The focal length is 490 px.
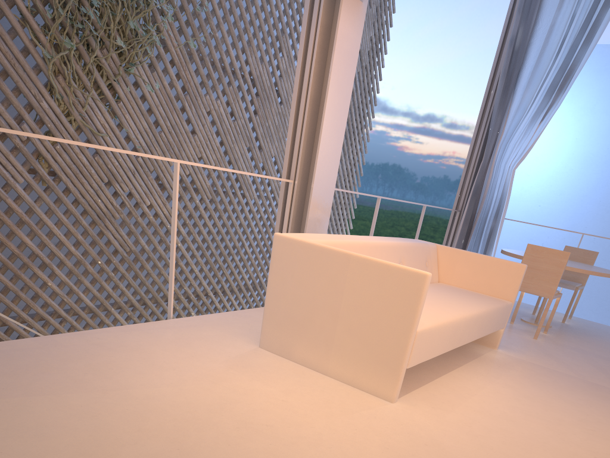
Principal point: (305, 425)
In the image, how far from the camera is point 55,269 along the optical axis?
109 inches

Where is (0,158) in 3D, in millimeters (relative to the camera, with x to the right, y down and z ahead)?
(-1446, -1272, 2330)

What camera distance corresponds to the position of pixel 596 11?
2.67 m

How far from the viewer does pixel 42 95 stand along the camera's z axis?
2.40 metres

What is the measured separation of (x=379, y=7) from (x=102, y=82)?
338cm

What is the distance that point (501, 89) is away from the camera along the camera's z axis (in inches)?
111

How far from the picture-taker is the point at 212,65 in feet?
10.9

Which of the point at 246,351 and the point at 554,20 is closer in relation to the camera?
the point at 246,351

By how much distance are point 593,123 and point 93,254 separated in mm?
8339

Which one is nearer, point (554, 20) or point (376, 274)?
point (376, 274)

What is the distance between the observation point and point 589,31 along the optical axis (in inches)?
105

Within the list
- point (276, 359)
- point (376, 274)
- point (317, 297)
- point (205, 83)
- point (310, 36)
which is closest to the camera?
point (376, 274)

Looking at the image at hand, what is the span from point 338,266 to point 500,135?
254 cm

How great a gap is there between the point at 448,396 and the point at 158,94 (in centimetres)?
273

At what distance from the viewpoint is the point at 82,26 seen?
2.37 meters

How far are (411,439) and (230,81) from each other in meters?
3.37

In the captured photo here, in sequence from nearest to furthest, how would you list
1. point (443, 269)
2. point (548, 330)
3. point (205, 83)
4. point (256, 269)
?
point (443, 269) → point (548, 330) → point (205, 83) → point (256, 269)

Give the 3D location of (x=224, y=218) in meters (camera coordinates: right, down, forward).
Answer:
(-0.62, -1.62, 3.82)

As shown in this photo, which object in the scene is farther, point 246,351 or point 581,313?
point 581,313

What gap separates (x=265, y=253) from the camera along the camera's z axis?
4.56 meters

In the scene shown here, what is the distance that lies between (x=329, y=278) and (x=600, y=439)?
87 centimetres

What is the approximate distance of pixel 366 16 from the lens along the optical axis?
4479 millimetres

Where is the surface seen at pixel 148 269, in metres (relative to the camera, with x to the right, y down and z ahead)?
(-1.07, -1.07, 3.35)
